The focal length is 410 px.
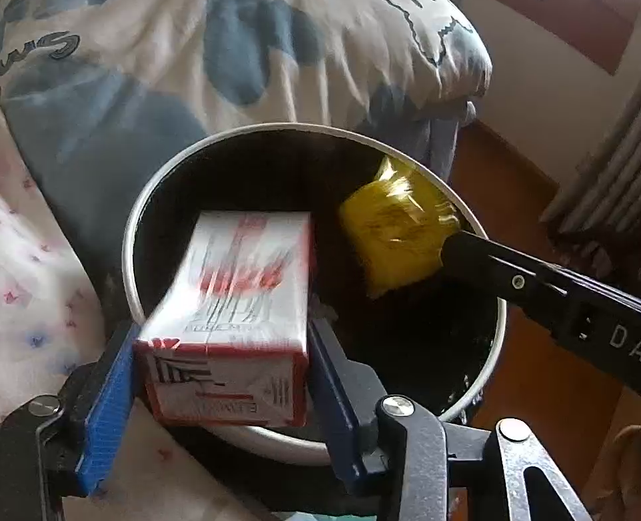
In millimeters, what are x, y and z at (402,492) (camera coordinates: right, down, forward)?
(16, 38, 60)

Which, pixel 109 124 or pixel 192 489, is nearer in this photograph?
pixel 192 489

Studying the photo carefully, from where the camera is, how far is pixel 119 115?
0.243 meters

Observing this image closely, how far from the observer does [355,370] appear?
0.096 m

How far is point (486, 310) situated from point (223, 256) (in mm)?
153

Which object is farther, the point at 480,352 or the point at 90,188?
the point at 90,188

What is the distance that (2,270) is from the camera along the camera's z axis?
159mm

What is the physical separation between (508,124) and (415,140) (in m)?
1.066

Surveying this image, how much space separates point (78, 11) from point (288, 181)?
10.99 inches

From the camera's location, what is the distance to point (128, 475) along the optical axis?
0.421ft

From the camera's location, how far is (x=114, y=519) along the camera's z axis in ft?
0.382

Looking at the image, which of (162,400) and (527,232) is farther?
(527,232)

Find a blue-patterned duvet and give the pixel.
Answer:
(239,7)

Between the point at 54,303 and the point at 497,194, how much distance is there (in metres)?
1.418

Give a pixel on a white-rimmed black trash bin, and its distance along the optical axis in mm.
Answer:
(492, 360), 181 mm

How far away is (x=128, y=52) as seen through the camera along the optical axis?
26.5cm

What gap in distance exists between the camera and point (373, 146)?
264mm

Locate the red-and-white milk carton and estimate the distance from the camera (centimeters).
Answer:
[239, 307], 11.1 centimeters

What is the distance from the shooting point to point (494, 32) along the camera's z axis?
1.220 meters

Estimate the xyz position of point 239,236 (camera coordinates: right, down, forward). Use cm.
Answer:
(-2.6, -0.8, 12.8)
